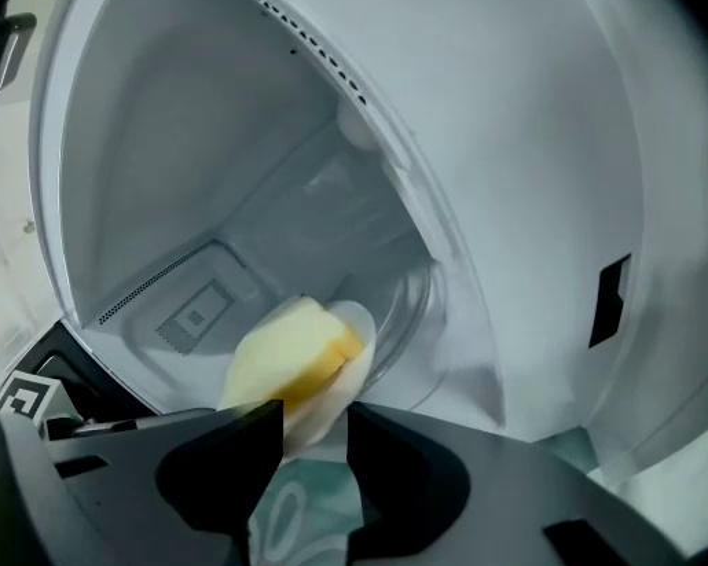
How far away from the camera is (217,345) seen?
0.818 feet

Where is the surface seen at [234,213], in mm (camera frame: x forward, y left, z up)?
(279, 179, 110)

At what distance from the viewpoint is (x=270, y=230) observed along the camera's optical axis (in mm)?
294

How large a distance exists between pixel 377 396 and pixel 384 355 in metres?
0.025

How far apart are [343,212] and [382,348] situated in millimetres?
195

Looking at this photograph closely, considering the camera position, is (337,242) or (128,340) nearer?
(128,340)

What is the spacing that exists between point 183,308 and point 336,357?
25.9 centimetres

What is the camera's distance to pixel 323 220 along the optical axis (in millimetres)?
276

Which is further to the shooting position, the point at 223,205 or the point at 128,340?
the point at 223,205

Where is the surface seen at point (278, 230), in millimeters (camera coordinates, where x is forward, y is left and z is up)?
(293, 111, 80)

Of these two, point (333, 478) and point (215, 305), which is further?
point (215, 305)

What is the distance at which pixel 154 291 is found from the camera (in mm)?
188

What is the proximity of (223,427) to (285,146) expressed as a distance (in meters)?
0.267

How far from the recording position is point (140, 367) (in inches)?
5.48

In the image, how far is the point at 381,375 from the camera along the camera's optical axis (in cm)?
11.6

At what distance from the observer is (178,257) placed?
22.5cm

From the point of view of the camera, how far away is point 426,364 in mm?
106

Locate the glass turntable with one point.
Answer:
(413, 308)
